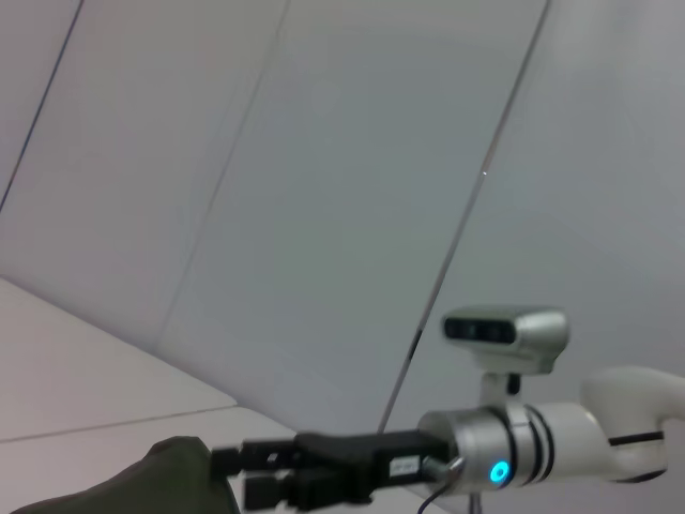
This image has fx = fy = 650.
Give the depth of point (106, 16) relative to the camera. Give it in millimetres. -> About 1054 millimetres from the camera.
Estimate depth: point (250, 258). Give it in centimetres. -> Around 93.1 centimetres.
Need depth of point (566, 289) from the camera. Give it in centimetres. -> It's 78.4 centimetres away.
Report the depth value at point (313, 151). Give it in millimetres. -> Maybe 911 millimetres.
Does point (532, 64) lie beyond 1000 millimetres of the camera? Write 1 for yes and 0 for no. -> 0
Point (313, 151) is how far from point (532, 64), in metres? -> Around 0.306 metres, point to point.
